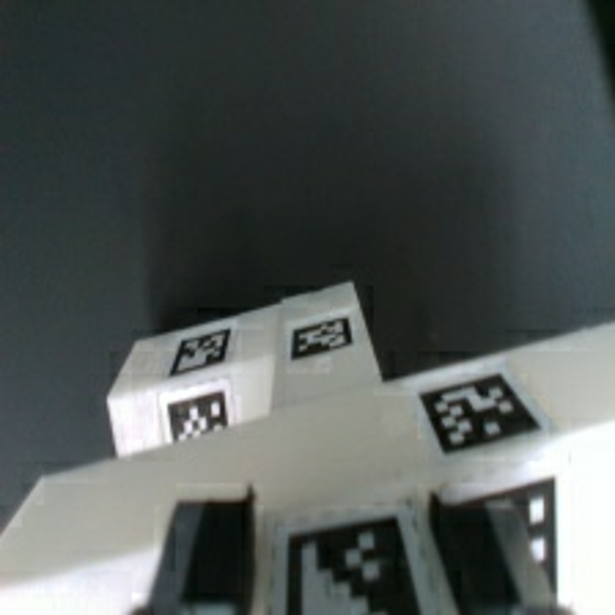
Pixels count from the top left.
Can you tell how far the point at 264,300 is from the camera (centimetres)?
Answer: Around 19.7 centimeters.
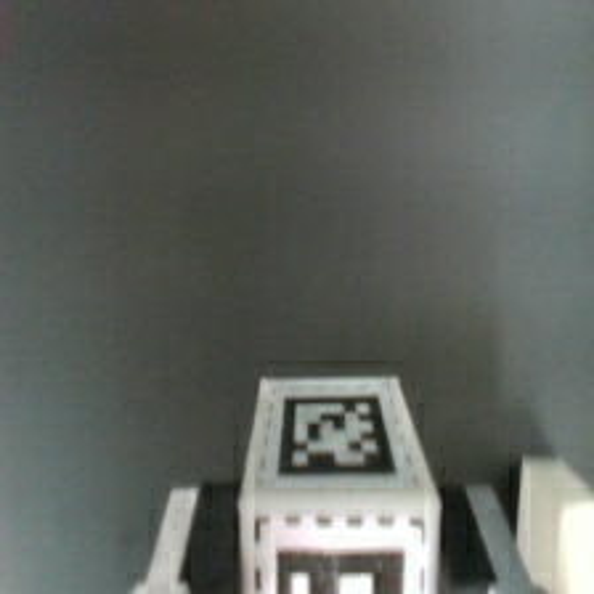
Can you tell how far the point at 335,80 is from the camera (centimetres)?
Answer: Around 18.9 centimeters.
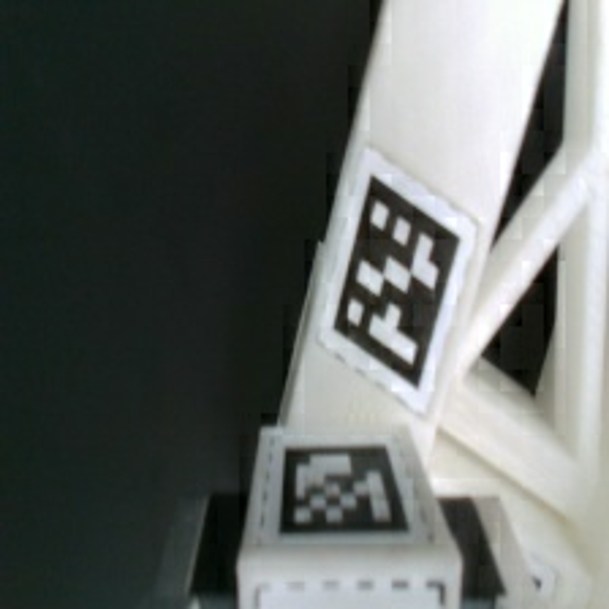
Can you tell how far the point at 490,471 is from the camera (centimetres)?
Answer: Around 10.7 centimeters.
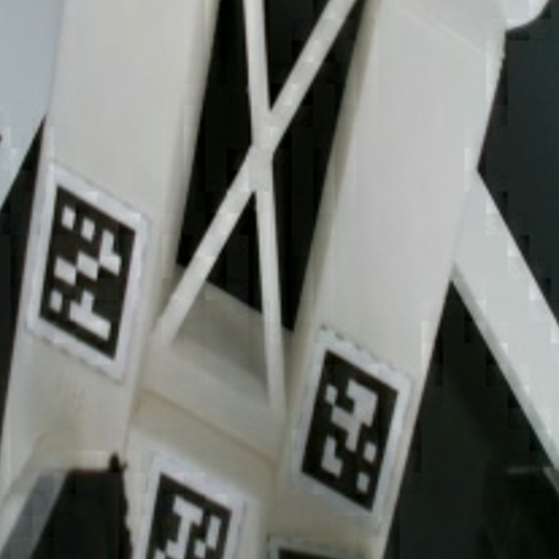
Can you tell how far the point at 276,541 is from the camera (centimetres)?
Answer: Around 11.2 centimeters.
